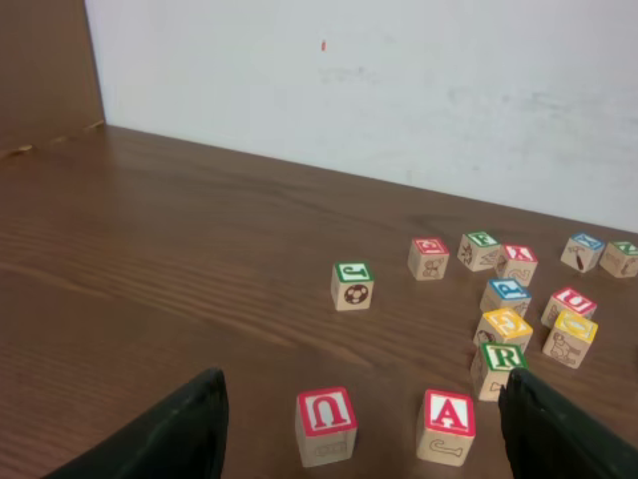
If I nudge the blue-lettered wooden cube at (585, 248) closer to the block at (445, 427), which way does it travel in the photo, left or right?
Left.
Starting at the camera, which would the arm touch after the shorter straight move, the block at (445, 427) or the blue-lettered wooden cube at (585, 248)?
The block.
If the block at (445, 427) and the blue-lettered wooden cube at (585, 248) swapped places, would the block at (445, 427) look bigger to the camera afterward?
No.
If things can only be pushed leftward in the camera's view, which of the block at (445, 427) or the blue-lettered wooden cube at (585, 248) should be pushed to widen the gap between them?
The block.
